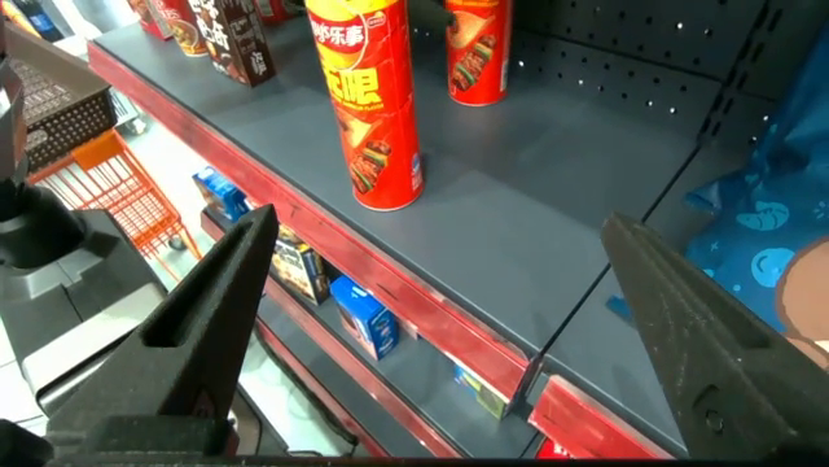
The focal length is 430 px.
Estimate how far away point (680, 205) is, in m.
0.357
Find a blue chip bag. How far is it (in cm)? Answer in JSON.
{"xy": [760, 247], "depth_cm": 22.8}
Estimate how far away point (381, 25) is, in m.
0.261
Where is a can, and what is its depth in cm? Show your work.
Position in the image: (479, 34)
Edges: (447, 53), (508, 53)
Span in the image = 508 − 447 = 61 px
Actual span ≈ 6.3 cm
Depth = focal length × actual span / span in the image = 430 × 6.3 / 61 = 44.4 cm
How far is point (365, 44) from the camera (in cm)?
26.7
